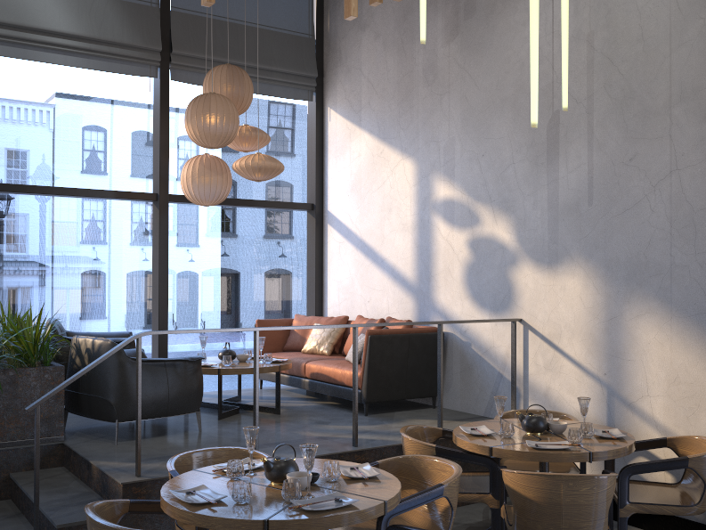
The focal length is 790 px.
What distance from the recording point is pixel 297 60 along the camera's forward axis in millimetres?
8852

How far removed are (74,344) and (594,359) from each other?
3.86m

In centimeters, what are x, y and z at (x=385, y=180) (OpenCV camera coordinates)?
(33, -86, 801)

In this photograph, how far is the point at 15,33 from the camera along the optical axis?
726 centimetres

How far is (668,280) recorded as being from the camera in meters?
5.24

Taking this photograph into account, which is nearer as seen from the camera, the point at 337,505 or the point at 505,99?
the point at 337,505

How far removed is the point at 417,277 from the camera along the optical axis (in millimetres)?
7540

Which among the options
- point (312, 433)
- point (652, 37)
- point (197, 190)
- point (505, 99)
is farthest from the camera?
point (197, 190)

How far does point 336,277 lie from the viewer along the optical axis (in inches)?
345

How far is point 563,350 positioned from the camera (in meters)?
6.00

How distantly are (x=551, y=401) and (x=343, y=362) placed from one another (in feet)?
6.64

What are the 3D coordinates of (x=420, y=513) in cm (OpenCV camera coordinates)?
(36, 131, 414)

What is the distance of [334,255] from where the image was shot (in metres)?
8.81

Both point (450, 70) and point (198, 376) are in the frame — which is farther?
point (450, 70)

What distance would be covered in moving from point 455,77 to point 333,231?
245 centimetres

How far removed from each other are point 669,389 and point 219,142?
407 cm

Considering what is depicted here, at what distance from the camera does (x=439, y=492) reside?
12.4ft

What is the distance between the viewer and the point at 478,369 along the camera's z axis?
22.3 ft

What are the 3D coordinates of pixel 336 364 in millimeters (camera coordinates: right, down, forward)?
(-145, 908, 7187)

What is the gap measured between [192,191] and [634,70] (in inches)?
151

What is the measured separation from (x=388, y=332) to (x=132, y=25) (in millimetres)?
3999

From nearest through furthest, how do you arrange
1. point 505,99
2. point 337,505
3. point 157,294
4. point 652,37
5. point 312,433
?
point 337,505
point 652,37
point 312,433
point 505,99
point 157,294

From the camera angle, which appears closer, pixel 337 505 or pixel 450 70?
pixel 337 505
